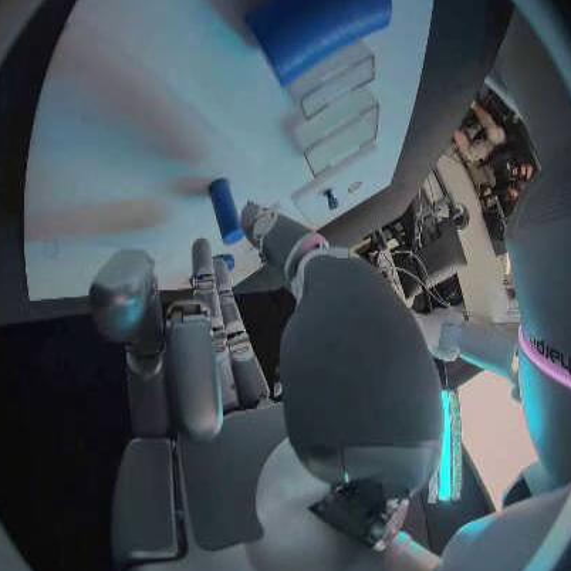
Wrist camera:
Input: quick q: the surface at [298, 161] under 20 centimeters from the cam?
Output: yes
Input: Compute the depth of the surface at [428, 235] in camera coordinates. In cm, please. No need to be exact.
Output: 124 centimeters
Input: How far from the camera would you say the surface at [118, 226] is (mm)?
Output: 112 millimeters
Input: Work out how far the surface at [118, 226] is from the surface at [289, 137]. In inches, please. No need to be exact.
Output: 6 inches
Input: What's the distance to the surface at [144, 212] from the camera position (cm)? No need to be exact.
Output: 12 centimeters
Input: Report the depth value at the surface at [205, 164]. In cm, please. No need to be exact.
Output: 12 centimeters
